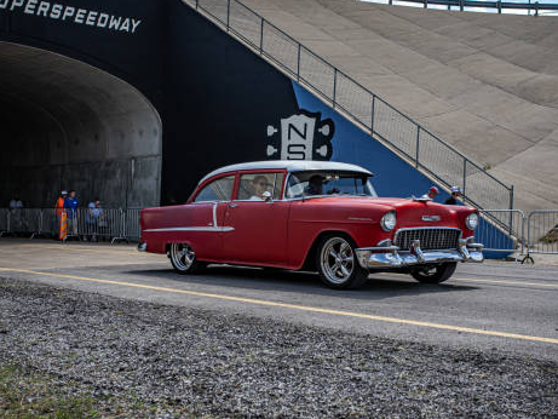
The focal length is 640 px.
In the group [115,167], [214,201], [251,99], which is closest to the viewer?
[214,201]

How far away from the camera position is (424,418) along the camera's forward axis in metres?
3.05

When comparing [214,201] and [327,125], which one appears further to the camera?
[327,125]

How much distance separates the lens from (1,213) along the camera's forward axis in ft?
95.1

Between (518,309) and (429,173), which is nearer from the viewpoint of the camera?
(518,309)

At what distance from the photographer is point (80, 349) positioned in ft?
14.9

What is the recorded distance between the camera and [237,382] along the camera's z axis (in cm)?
370

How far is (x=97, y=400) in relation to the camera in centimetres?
335

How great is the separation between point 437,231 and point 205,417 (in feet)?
20.3

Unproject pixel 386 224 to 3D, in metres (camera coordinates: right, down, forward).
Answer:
(1.36, 0.19, 8.02)

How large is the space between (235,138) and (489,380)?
19.1m

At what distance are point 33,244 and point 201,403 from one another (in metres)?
19.4

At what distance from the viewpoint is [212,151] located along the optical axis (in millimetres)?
22928

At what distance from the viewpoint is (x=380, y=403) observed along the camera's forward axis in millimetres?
3281

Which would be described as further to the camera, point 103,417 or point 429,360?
point 429,360

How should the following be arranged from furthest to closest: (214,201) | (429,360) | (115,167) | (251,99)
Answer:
1. (115,167)
2. (251,99)
3. (214,201)
4. (429,360)

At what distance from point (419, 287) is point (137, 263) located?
631cm

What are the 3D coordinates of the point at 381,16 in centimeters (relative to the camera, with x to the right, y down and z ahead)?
(642, -1205, 3991)

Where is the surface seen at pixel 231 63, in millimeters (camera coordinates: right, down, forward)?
(-1641, -5078, 22385)

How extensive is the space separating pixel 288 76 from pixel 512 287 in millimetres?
13485

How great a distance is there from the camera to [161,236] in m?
11.0

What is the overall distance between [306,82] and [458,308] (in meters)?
15.4

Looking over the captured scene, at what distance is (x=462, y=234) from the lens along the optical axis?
29.8 feet
